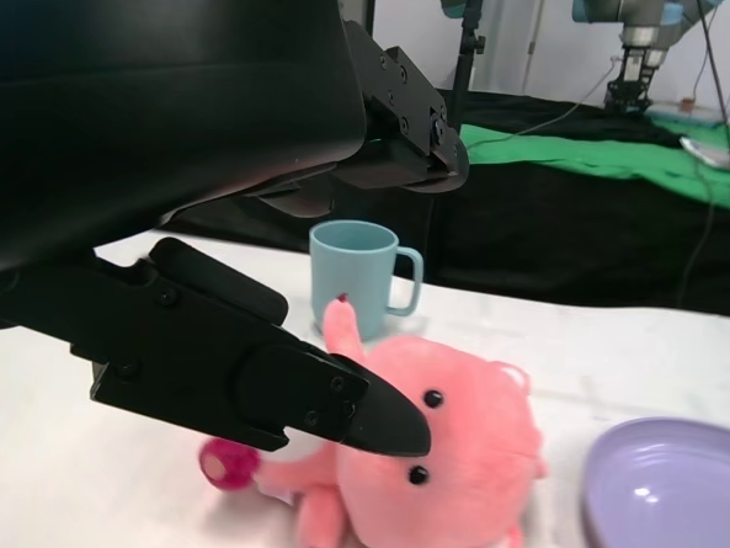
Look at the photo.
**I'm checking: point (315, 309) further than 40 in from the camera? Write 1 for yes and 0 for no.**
0

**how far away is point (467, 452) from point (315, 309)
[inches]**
I get 9.1 in.

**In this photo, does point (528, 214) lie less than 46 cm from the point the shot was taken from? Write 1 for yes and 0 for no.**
0

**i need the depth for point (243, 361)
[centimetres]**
Approximately 10.0 cm.

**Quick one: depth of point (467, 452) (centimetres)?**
Around 23.9 cm.

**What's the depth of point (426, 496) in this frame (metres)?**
0.232 m or so.

